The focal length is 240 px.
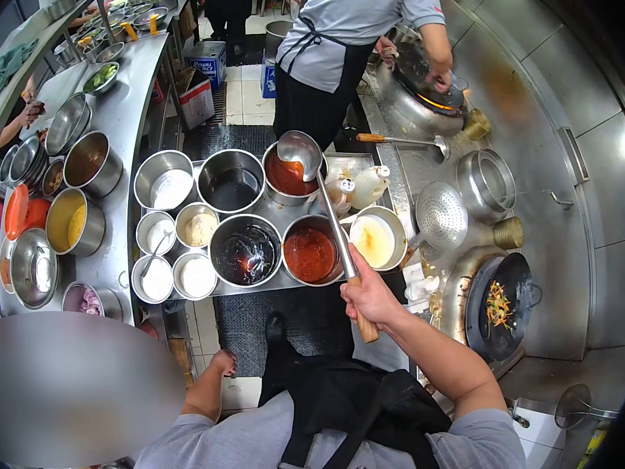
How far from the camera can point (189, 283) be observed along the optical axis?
1.834ft

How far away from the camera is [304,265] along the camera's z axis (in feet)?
2.168

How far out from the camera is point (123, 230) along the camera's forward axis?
0.496 m

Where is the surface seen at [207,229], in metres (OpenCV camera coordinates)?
(-0.294, -0.015, 0.631)

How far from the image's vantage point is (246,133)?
1588 millimetres

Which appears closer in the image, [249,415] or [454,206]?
[249,415]

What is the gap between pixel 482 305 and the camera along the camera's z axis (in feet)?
2.410

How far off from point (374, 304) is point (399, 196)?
1.841 ft

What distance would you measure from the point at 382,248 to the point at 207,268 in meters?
0.497

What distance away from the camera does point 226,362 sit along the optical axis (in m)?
0.576

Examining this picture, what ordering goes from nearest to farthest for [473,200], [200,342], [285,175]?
[285,175]
[473,200]
[200,342]

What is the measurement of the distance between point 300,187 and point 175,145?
42.07 inches

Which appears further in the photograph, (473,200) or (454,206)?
(473,200)

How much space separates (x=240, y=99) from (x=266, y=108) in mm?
229

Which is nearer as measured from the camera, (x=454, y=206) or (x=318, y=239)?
(x=318, y=239)

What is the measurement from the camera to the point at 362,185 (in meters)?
0.595

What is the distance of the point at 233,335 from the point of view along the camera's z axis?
1278mm

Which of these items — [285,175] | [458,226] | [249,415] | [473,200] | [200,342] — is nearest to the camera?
[249,415]

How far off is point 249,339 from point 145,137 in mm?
1247

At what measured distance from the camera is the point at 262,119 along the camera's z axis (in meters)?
1.606

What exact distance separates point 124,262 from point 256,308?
953 millimetres

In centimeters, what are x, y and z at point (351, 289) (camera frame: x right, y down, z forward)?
(6.4, 8.8, 37.9)

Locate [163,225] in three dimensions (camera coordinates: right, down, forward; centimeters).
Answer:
(-42.9, -2.9, 60.0)
